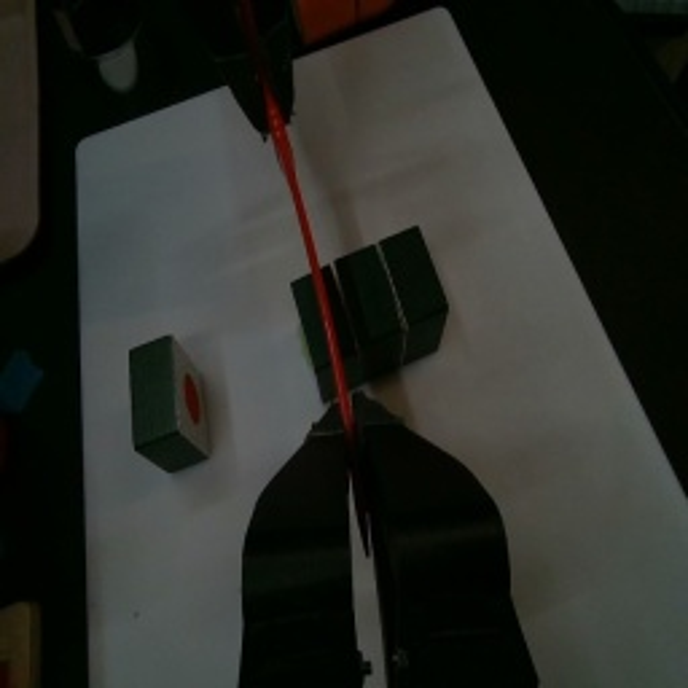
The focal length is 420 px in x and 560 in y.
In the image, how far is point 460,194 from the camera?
24.3cm

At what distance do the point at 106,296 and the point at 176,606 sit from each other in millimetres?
141

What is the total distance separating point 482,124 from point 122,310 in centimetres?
23.5

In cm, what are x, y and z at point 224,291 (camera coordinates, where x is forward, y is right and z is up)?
(23.7, -7.0, 2.3)

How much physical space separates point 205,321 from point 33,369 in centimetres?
10.3

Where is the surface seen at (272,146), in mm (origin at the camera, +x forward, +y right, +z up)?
(270, -48, 97)

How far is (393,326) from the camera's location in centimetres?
17.6

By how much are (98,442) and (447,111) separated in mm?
252

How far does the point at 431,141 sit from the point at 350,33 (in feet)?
0.328

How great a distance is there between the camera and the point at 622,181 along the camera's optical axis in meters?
0.237

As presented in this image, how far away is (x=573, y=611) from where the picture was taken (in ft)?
0.553

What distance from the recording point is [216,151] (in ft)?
0.895

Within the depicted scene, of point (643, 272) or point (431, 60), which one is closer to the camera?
point (643, 272)

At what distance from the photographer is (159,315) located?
0.775 ft

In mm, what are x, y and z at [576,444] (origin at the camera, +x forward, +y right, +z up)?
(190, 107, -35)

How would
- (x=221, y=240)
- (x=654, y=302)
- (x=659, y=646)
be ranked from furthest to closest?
(x=221, y=240) → (x=654, y=302) → (x=659, y=646)

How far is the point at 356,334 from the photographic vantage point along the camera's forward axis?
0.177 m

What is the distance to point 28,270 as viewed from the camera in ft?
0.851

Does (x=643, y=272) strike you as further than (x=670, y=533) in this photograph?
Yes

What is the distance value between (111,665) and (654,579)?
0.233 meters

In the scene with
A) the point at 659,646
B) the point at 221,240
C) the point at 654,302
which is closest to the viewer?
the point at 659,646

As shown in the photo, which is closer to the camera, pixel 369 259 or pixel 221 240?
pixel 369 259

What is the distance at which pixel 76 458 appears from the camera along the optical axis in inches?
8.45
